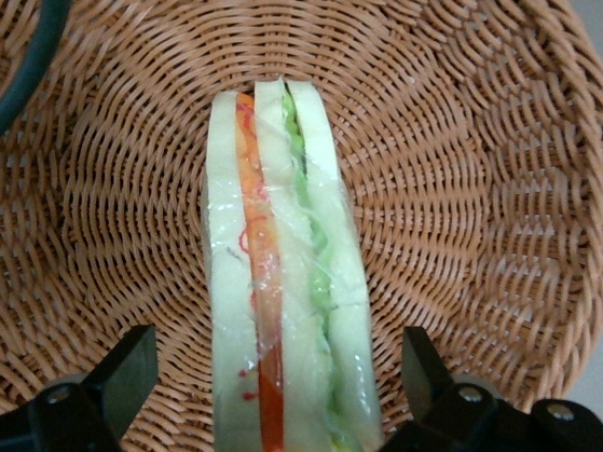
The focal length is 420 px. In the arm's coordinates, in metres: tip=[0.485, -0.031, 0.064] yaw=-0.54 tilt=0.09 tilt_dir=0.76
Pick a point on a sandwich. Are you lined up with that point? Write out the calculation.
Sandwich: pixel (289, 302)
Spot straight below the gripper: (282, 332)
Error right in the picture ≈ 0.004 m
Error up in the picture ≈ 0.023 m
Picture right, in the arm's axes = (cos(yaw), sin(yaw)) = (cos(-0.54), sin(-0.54)) = (0.858, -0.514)
Picture up, in the arm's axes = (-sin(yaw), cos(yaw)) = (0.514, 0.858)
Move = error right × picture right + error up × picture up = 0.004 × (0.858, -0.514) + 0.023 × (0.514, 0.858) = (0.015, 0.018) m
Goal = tip + move = (0.485, -0.031) + (0.015, 0.018) = (0.500, -0.013) m
Distance to move = √(0.015² + 0.018²) = 0.023 m
Lined up (within 0.02 m)? 0.023 ≥ 0.02, so no
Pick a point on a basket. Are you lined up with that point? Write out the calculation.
Basket: pixel (484, 151)
Spot straight below the gripper: (282, 332)
Error right in the picture ≈ 0.101 m
Error up in the picture ≈ 0.071 m
Picture right, in the arm's axes = (cos(yaw), sin(yaw)) = (cos(-0.54), sin(-0.54)) = (0.858, -0.514)
Picture up, in the arm's axes = (-sin(yaw), cos(yaw)) = (0.514, 0.858)
Move = error right × picture right + error up × picture up = 0.101 × (0.858, -0.514) + 0.071 × (0.514, 0.858) = (0.123, 0.009) m
Goal = tip + move = (0.485, -0.031) + (0.123, 0.009) = (0.608, -0.022) m
Distance to move = √(0.123² + 0.009²) = 0.123 m
Lined up (within 0.02 m)? 0.123 ≥ 0.02, so no
